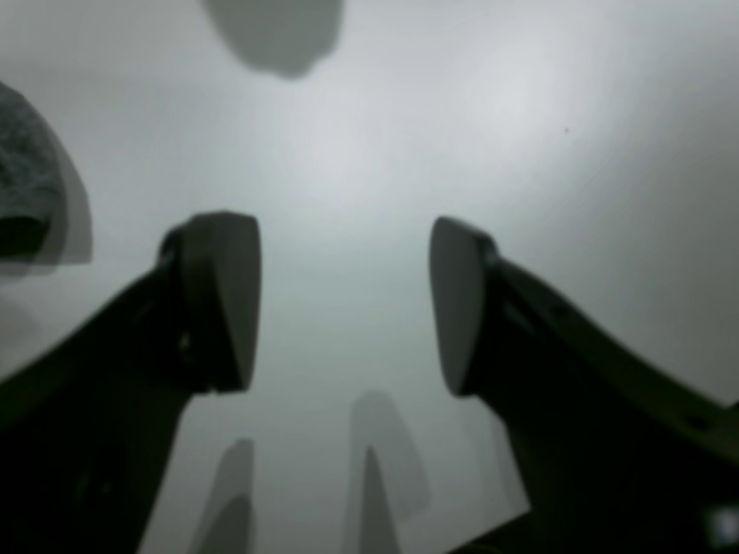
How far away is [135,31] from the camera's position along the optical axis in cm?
21.1

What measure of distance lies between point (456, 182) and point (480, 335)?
146 mm

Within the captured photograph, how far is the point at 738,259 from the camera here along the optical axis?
23.5 cm

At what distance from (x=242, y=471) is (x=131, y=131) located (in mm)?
162

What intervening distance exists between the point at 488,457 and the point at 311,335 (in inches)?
3.55

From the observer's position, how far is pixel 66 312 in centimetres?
16.5

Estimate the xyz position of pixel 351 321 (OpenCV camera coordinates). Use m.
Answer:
(-0.008, 0.020, 0.186)

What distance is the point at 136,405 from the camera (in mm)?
72

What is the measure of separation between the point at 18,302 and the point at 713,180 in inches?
13.99

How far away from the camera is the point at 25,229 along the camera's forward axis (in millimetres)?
171

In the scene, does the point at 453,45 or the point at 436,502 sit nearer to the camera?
the point at 436,502

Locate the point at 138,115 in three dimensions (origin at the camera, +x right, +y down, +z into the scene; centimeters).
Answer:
(-11.2, -7.8, 19.7)

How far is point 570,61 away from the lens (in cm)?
25.8

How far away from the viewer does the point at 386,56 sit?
23.5 cm

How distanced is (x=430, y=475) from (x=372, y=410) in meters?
0.035

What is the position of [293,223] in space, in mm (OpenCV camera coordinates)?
(-36, -25, 195)

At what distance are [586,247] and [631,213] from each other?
0.037 metres

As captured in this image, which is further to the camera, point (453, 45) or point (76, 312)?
point (453, 45)

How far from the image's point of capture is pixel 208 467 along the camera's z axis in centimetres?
15.9

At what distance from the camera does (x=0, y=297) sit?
16.2 centimetres

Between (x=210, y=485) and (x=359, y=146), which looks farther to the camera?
(x=359, y=146)
